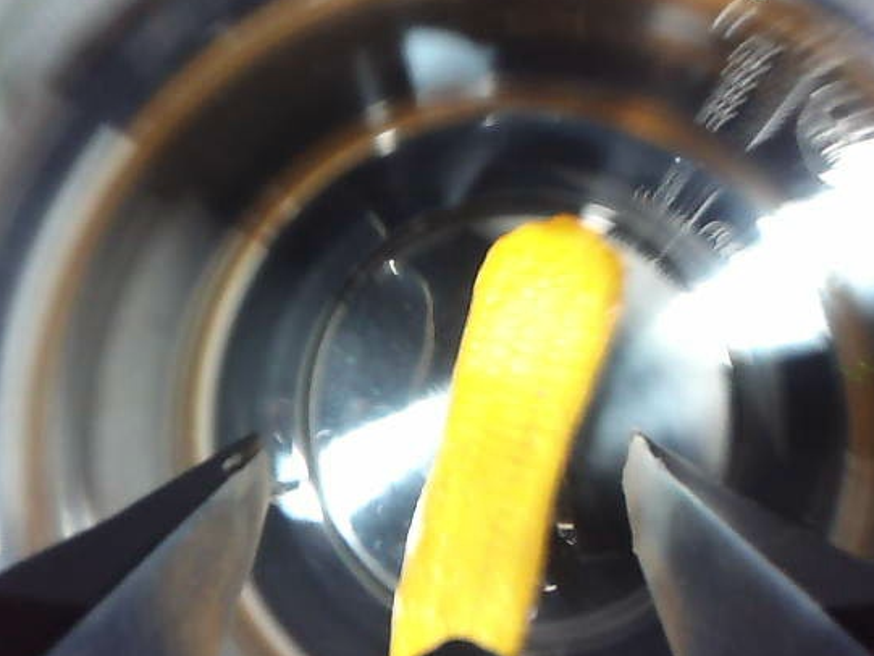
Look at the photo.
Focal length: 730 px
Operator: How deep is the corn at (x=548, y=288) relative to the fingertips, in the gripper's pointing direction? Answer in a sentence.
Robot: The axial distance from the jaws to the corn at (x=548, y=288) is 4.9 cm.
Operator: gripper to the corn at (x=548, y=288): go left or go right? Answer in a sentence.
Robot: Relative to the gripper, the corn at (x=548, y=288) is on the right.
